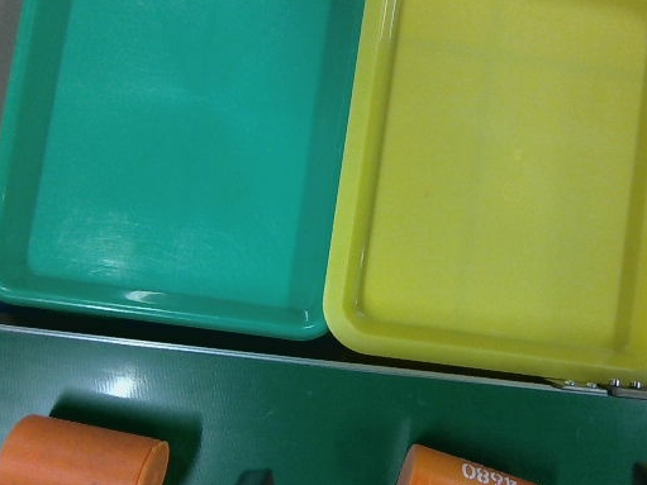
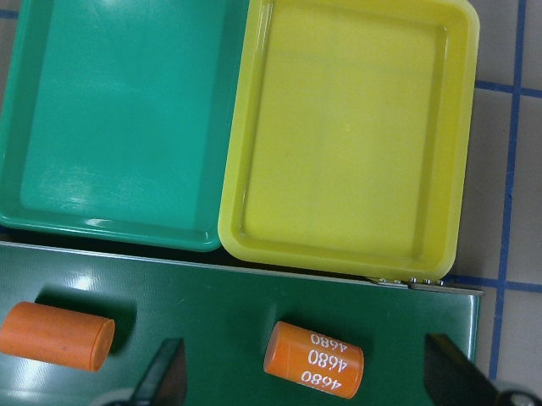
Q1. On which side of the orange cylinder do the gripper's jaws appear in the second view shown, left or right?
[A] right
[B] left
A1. A

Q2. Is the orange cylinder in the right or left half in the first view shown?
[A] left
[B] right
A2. A

